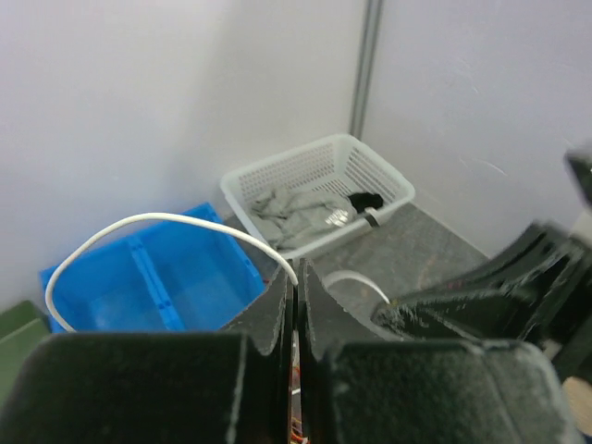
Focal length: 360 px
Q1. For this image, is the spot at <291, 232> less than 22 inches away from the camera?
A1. No.

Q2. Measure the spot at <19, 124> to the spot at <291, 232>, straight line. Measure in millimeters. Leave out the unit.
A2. 454

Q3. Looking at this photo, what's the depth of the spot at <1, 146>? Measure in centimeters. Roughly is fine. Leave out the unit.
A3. 49

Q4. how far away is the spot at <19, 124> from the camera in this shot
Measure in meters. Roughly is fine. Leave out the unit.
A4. 0.49

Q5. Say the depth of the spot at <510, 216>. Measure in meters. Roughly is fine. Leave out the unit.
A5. 0.73

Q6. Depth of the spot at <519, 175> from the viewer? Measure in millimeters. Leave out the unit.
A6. 681

